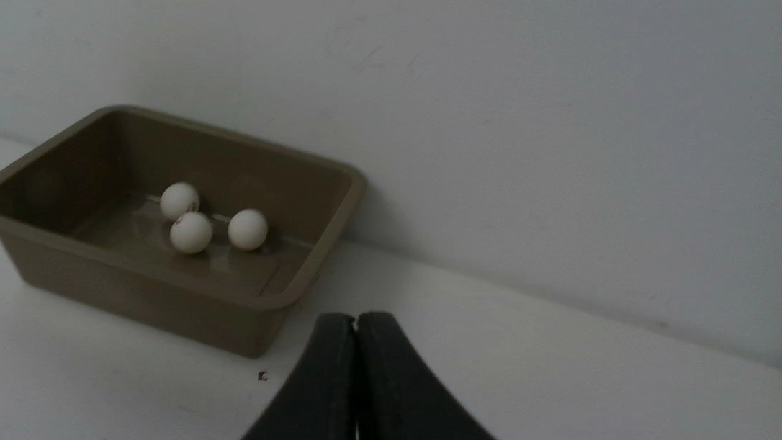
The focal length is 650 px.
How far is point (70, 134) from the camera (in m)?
0.66
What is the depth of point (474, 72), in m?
0.58
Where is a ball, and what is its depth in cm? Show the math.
Position in the image: (249, 221)
Endpoints: (247, 209), (247, 250)
Size in the image = 250 - 209 = 41 px
Real size ≈ 4.2 cm
Depth = focal length · real size / size in the image = 650 · 4.2 / 41 = 66.6 cm
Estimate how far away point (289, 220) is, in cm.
70.1
